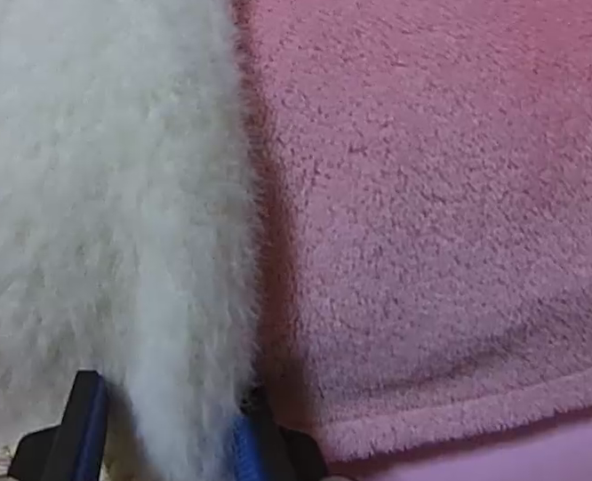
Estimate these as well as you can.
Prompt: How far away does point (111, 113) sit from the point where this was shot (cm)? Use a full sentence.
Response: The depth of point (111, 113) is 11.0 cm.

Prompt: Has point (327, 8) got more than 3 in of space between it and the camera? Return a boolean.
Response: true

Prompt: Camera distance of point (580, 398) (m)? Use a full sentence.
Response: Point (580, 398) lies at roughly 0.105 m from the camera.

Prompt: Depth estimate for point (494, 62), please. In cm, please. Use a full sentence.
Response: In this image, the depth of point (494, 62) is roughly 10.3 cm.

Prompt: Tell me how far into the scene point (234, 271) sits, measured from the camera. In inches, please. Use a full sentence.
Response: Point (234, 271) sits 4.1 in from the camera.

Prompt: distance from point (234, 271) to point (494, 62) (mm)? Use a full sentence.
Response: In the real scene, point (234, 271) and point (494, 62) are separated by 69 mm, point to point.

